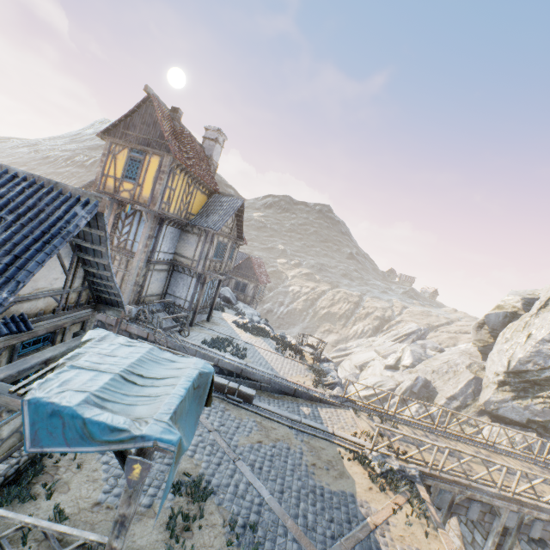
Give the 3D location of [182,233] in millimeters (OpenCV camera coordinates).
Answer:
(-6493, -2929, 19328)

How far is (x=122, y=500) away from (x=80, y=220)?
16.0ft

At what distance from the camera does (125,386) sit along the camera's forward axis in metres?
5.44

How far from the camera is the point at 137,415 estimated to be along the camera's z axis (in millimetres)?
4777

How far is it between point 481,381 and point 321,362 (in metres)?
21.1

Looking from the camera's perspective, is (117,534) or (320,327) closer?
(117,534)

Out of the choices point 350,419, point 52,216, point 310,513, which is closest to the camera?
point 52,216

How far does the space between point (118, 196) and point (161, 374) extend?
12.6 meters

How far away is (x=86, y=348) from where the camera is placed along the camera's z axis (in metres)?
6.19

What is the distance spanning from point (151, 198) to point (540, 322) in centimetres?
3369

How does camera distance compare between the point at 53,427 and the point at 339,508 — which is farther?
the point at 339,508

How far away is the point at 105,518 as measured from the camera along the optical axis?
5832mm

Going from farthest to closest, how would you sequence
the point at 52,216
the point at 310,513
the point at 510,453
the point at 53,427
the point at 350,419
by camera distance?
1. the point at 510,453
2. the point at 350,419
3. the point at 310,513
4. the point at 52,216
5. the point at 53,427

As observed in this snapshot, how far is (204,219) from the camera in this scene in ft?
62.8

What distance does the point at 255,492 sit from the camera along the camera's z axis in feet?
25.2

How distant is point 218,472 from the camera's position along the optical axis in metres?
7.96

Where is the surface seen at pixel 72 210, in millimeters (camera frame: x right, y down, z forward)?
(-3930, -1260, 5340)

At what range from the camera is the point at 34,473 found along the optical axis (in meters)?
6.12

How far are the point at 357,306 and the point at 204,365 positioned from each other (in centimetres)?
6639

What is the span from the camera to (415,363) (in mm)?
37562

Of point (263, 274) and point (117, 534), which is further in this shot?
point (263, 274)

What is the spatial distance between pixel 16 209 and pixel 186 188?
12.8 meters

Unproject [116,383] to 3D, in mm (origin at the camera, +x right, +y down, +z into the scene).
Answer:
(-3088, 2117, 5355)
